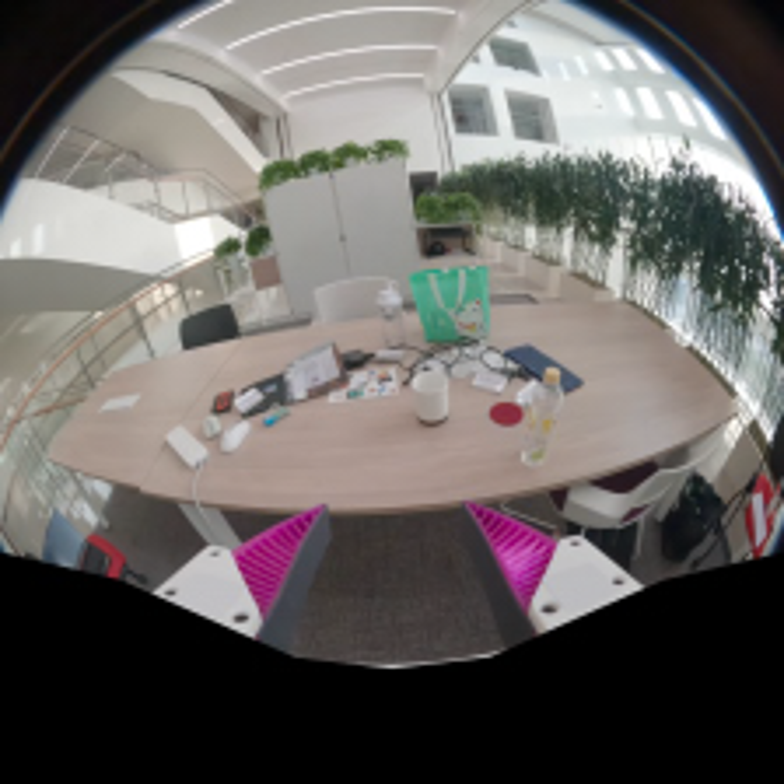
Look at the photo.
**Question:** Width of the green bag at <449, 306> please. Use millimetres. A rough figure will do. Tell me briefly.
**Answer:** Maybe 256 mm.

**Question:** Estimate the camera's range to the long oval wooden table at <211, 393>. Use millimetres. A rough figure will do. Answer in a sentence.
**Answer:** It's 1042 mm away.

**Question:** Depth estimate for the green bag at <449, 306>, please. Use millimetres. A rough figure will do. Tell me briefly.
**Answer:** Close to 1011 mm.

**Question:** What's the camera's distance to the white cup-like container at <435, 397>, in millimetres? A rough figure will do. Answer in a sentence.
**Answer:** I'd estimate 707 mm.

